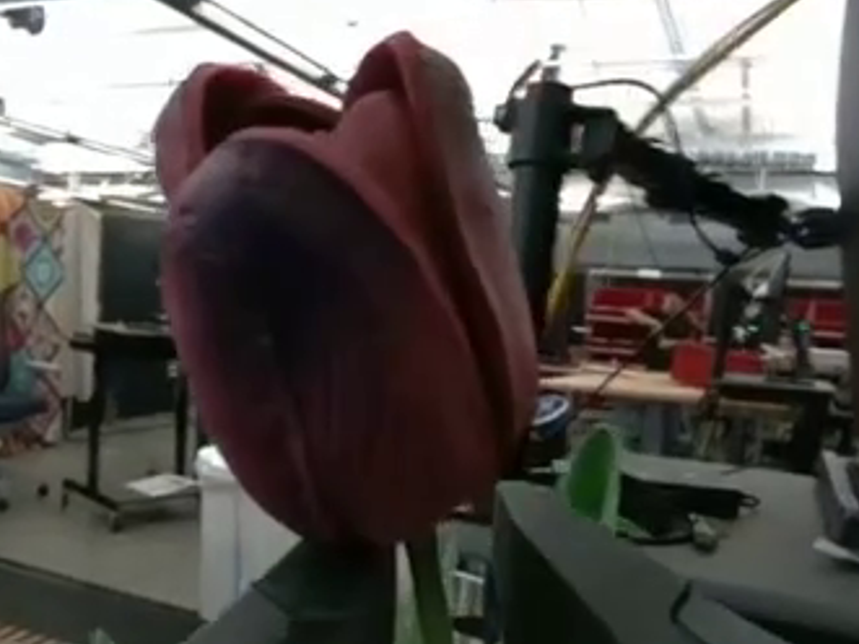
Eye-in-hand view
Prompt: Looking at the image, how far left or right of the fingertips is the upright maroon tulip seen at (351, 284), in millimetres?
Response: left 12

